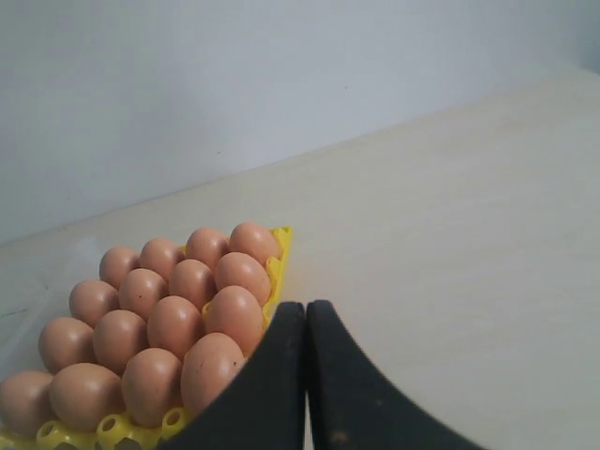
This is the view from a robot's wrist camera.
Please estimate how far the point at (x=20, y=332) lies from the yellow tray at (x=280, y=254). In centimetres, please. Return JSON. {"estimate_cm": 22.5}
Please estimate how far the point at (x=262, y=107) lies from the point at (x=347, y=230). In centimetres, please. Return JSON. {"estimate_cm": 26.1}
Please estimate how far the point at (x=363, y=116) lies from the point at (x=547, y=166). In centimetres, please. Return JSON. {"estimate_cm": 27.0}
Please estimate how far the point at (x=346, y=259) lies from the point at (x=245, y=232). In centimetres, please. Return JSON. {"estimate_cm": 10.8}
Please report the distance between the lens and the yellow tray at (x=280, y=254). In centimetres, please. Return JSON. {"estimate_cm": 42.4}
